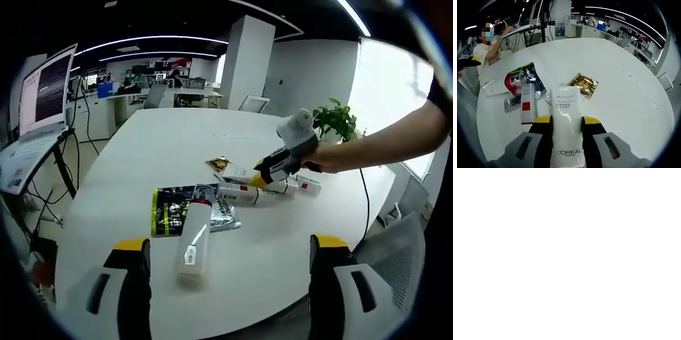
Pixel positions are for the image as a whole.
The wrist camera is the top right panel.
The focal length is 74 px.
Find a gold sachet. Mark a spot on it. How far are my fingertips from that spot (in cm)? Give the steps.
Where the fingertips would meet: pixel (574, 114), depth ≈ 12.8 cm
Gold sachet: pixel (584, 83), depth ≈ 18.9 cm
Ahead = object depth - fingertip depth = 18.9 - 12.8 = 6.1 cm
Right of the fingertips ≈ 3.1 cm
Down from the fingertips ≈ -5.7 cm
Distance = √(ahead² + right² + down²) = √(6.1² + 3.1² + (-5.7)²) = 8.9 cm
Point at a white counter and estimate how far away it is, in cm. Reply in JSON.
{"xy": [625, 115], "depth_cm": 13.2}
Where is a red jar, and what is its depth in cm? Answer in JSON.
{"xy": [513, 79], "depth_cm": 14.3}
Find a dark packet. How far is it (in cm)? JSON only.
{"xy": [532, 77], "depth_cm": 19.2}
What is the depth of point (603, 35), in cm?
186.4
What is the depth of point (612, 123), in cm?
12.3
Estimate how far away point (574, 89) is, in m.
0.156
